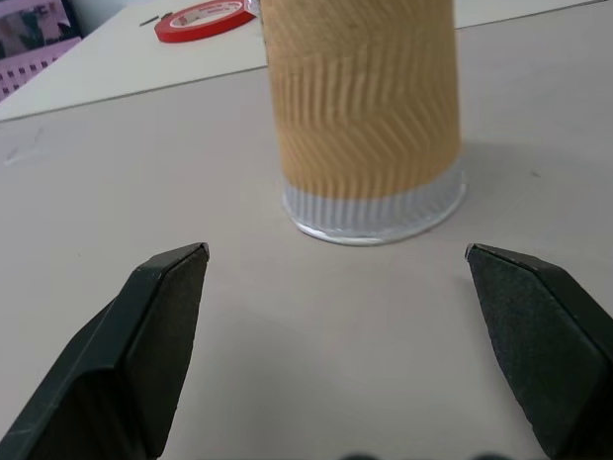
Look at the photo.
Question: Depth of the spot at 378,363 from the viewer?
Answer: 10.0 centimetres.

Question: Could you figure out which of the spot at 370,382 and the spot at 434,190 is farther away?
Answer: The spot at 434,190.

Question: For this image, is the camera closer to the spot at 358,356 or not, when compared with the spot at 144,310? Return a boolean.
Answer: False

